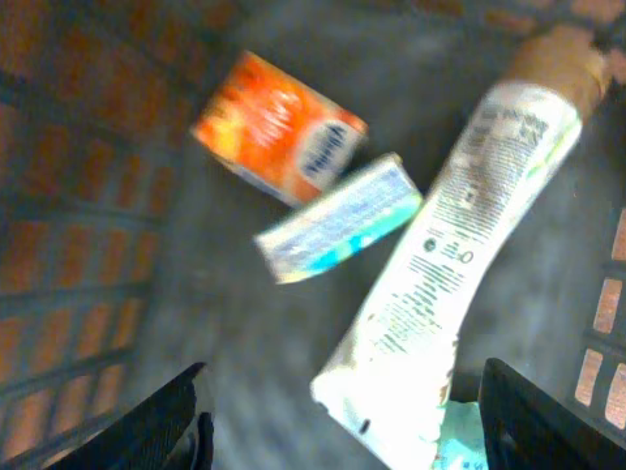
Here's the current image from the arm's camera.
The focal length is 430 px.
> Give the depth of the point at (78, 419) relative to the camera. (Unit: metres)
Close to 0.191 metres.
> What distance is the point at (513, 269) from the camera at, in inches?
It's roughly 8.7 inches from the lens.
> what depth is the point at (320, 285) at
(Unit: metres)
0.235 metres, roughly.
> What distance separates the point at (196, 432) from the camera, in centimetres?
9.2 centimetres.
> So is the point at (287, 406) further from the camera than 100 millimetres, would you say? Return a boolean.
True
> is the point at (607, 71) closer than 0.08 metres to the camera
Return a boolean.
False
